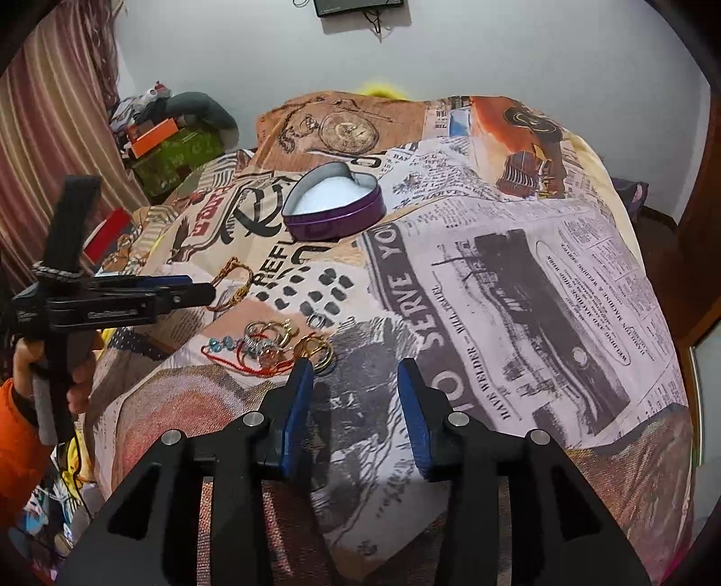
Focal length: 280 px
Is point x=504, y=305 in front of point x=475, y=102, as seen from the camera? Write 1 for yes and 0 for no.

1

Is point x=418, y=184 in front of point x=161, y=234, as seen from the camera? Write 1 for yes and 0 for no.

1

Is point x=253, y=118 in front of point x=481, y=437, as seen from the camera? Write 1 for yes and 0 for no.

0

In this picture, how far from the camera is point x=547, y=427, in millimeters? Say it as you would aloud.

Ninety-six millimetres.

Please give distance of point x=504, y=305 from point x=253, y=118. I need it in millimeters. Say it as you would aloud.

One thousand seven hundred ten millimetres.

